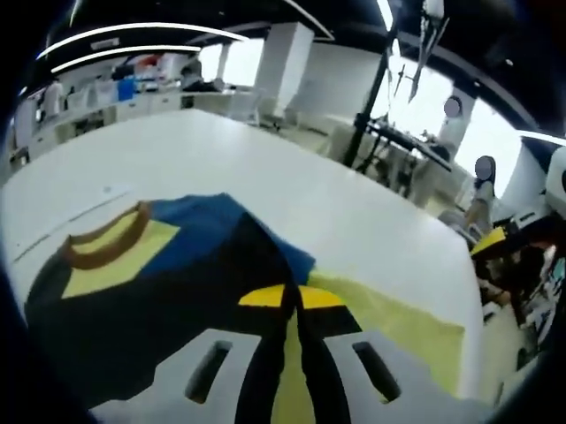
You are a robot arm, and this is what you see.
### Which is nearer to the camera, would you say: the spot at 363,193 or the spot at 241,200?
The spot at 241,200 is in front.

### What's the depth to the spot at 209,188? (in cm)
Estimated at 24.7 centimetres.

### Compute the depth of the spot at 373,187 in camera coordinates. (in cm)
I'd say 40.2 centimetres.

